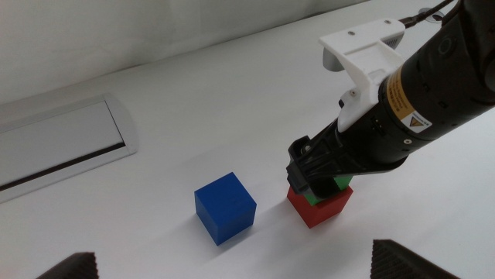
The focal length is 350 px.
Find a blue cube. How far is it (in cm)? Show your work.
Pixel: (226, 204)
Edges: (211, 183), (239, 231)
Span in the image = √((239 - 211)² + (231 - 183)²) = 56 px
Physical span ≈ 6.2 cm
Distance from the camera = focal length · physical span / span in the image = 350 · 6.2 / 56 = 38.8 cm
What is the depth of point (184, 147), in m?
0.464
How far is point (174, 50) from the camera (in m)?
0.575
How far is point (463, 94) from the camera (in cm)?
19.4
